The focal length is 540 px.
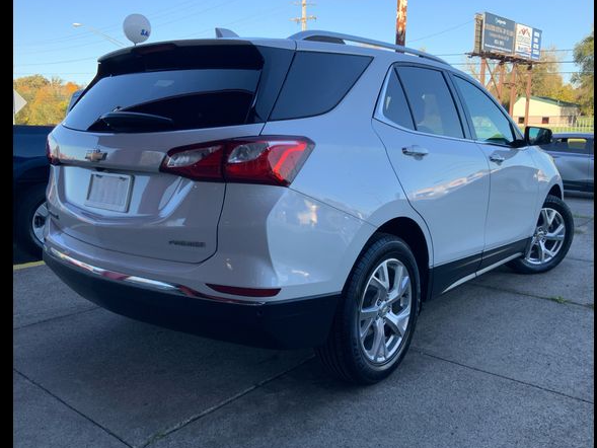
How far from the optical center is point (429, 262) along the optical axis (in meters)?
3.34

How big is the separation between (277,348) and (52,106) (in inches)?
2148

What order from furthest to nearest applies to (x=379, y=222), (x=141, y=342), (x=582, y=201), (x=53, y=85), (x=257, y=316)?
(x=53, y=85) → (x=582, y=201) → (x=141, y=342) → (x=379, y=222) → (x=257, y=316)

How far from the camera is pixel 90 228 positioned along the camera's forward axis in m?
2.72

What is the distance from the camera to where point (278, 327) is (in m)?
2.38

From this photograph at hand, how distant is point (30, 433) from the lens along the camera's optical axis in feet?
8.34

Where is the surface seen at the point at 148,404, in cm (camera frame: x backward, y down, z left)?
(-279, 93, 77)

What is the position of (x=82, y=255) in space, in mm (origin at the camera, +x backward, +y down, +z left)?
(-2765, 162, 1098)

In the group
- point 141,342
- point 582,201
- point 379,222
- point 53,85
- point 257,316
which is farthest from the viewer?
point 53,85

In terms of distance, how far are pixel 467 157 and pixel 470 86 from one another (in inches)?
31.3

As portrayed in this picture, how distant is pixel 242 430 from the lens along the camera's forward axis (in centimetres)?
257

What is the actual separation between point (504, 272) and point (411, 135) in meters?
2.94

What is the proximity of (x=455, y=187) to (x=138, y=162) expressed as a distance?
2.00 metres

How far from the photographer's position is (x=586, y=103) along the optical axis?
200ft

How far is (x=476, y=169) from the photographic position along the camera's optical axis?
3.73 metres

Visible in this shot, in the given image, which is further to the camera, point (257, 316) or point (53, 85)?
point (53, 85)

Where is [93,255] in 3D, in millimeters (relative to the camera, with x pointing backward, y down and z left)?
(-2708, 159, 1020)

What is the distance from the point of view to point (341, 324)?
2.69 m

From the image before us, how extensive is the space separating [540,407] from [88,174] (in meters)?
2.62

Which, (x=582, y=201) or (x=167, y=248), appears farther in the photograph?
(x=582, y=201)

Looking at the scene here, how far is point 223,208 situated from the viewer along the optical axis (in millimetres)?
2296

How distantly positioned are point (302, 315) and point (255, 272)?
1.07ft
